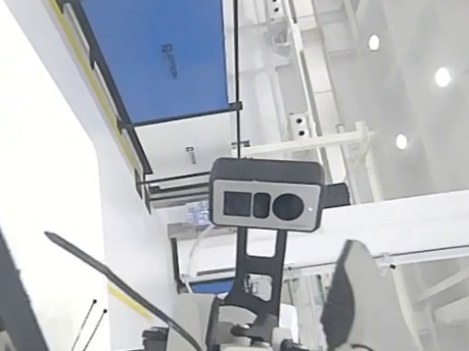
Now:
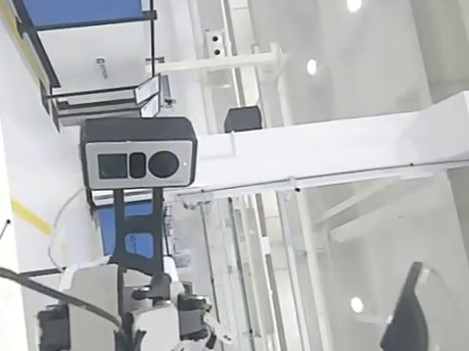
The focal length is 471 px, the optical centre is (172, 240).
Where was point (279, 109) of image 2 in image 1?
[368, 185]
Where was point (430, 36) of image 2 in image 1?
out of view
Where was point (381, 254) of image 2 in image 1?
out of view
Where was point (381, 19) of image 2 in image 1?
out of view
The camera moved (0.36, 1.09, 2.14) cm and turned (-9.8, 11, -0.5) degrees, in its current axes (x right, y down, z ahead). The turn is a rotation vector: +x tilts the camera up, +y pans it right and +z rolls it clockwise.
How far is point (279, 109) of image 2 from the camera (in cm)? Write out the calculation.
Same point in image 1: (368, 185)
Lens distortion: small
With the camera's turn undone = (368, 185) rotated by (9.8, -11, 0.5) degrees = (274, 108)
Shift in x = 274 - 279 = -5 px, too small to triangulate
Depth ≈ 495.7 cm
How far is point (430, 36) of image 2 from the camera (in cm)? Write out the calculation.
Same point in image 1: out of view, so can't triangulate
Depth ≈ 299.9 cm
